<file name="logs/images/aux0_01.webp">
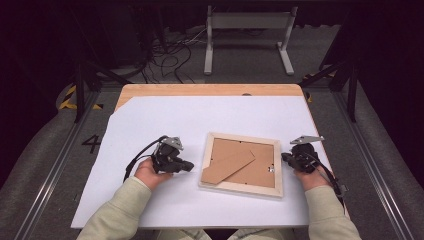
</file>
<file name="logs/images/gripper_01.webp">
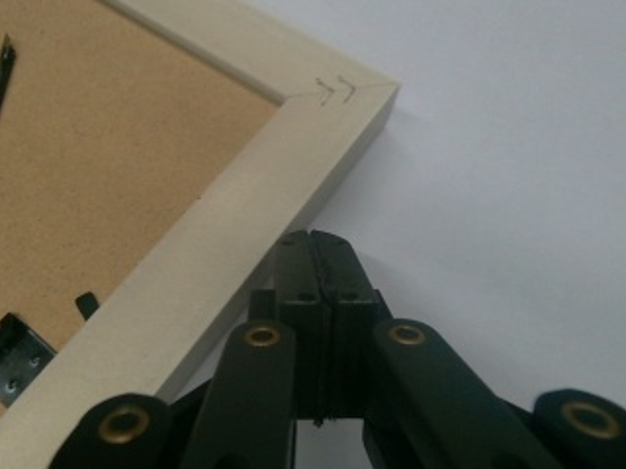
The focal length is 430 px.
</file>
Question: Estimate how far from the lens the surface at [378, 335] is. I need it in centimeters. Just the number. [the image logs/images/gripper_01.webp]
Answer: 7.1

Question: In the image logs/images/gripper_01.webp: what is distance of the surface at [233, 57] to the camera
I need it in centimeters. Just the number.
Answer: 13.7

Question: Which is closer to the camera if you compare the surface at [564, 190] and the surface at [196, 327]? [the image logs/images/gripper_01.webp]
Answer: surface at [196, 327]

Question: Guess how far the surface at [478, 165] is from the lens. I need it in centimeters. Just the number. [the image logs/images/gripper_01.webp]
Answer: 13.9

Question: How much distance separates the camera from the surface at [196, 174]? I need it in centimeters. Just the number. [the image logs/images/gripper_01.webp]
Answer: 12.5

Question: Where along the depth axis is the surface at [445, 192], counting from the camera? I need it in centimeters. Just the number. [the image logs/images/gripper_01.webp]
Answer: 13.4

